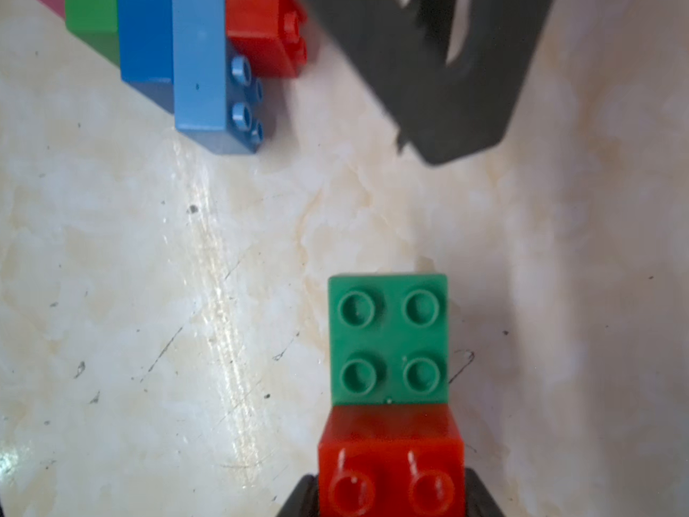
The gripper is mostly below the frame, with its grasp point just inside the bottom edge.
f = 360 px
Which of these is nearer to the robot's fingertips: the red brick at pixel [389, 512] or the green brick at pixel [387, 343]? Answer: the red brick
